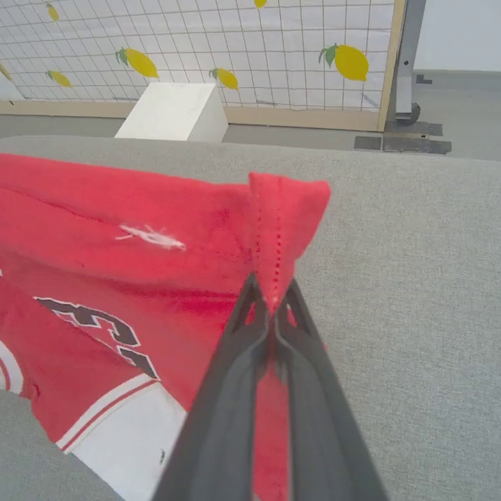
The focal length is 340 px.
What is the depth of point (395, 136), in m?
0.918
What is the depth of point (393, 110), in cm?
90.3
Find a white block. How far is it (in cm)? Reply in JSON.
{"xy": [176, 113], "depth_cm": 93.1}
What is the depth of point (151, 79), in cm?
101.8
